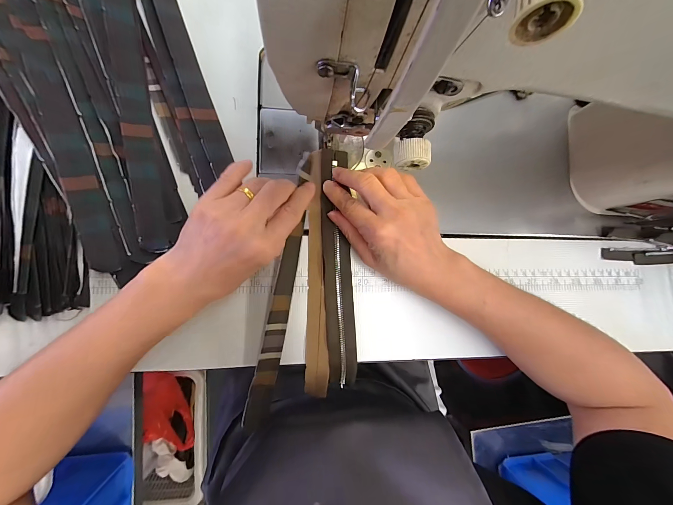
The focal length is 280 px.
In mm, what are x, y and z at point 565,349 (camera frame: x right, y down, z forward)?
(198, 84, 246)

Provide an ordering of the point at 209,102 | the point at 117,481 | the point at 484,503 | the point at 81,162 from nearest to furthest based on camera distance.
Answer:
the point at 484,503 < the point at 81,162 < the point at 209,102 < the point at 117,481

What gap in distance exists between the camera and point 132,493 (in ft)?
1.50

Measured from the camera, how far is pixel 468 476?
0.20 m

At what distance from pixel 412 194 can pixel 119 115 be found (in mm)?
258

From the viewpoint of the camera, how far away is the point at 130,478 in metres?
0.45

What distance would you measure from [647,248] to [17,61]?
61.0 centimetres

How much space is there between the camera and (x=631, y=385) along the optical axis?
0.23 meters

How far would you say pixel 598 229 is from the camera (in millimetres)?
309

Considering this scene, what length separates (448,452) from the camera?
0.22m

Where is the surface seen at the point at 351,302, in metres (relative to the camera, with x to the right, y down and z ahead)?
(0.014, 0.047, 0.267)

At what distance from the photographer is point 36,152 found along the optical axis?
226 mm

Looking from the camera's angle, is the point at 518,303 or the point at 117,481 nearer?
the point at 518,303

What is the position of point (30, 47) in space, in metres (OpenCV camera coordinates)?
(-0.245, -0.164, 0.227)

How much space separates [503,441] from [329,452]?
0.52 m

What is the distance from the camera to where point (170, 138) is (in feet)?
0.84

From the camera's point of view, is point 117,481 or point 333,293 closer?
point 333,293

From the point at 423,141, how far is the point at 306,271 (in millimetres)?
160

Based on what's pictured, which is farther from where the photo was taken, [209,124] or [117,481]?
[117,481]

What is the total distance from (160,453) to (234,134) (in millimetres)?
935

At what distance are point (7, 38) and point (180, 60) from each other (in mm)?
122

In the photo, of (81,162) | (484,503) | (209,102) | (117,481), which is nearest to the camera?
(484,503)

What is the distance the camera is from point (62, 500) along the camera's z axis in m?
0.36
